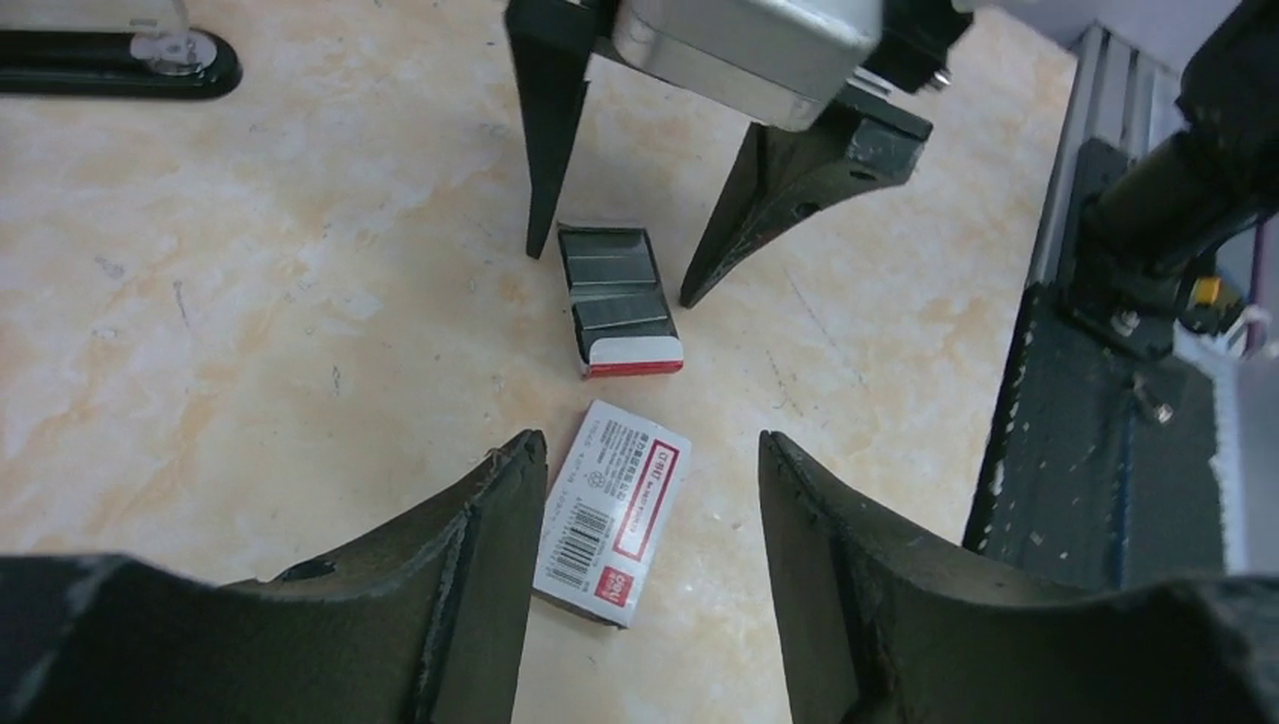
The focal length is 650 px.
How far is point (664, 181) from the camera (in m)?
0.314
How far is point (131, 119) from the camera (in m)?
0.241
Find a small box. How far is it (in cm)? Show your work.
Position in the image: (619, 478)
Edge pixels: (571, 608), (642, 419)
Apparent size = √((642 − 571)² + (608 − 419)²) = 202 px
Physical size ≈ 6.8 cm
Depth = focal length × physical size ÷ apparent size = 650 × 6.8 ÷ 202 = 21.9 cm
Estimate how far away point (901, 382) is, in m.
0.298
